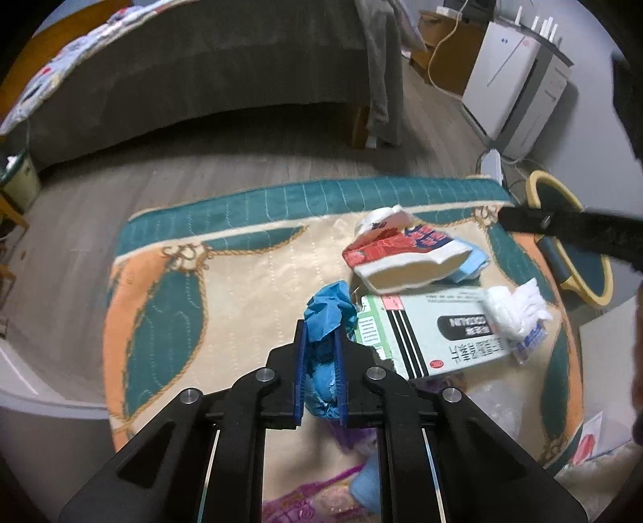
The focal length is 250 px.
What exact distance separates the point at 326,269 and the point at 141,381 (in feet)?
0.627

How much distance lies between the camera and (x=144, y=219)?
0.709 feet

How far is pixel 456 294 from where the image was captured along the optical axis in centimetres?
17.4

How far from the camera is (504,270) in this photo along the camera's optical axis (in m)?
0.218

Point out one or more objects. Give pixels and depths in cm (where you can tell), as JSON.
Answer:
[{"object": "white appliance", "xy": [519, 81]}, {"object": "white tissue wad", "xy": [517, 308], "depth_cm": 18.8}, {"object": "crumpled blue glove", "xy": [326, 312], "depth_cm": 11.5}, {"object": "patterned rug", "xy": [249, 278], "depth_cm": 20.1}]

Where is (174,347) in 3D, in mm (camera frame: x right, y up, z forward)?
(-121, -67, 169)

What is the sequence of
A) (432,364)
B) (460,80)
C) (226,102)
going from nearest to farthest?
(432,364) < (226,102) < (460,80)

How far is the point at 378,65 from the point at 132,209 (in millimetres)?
698

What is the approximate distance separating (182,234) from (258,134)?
59.0 centimetres

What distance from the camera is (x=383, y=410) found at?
0.065m

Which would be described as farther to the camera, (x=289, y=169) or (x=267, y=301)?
(x=289, y=169)

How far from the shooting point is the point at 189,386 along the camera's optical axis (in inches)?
6.17

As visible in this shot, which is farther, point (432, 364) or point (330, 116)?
point (330, 116)

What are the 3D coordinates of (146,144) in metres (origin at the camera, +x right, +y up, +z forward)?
(-0.630, 0.437, 0.645)

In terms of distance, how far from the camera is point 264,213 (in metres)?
0.224

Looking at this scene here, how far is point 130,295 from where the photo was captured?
17.9 cm

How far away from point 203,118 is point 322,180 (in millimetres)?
772

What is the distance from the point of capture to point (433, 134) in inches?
29.80
